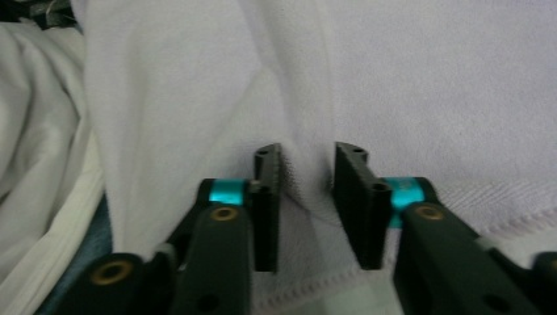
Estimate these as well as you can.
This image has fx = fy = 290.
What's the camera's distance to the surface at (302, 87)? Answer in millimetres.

Approximately 161 mm.

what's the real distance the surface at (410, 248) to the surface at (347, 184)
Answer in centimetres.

Approximately 3.7 cm.

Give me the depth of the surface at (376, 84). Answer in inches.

Approximately 6.9 in.

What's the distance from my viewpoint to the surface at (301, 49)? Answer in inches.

Approximately 6.4 in.

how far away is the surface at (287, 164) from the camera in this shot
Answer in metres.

Approximately 0.140 m.

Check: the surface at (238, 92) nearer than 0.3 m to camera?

Yes.

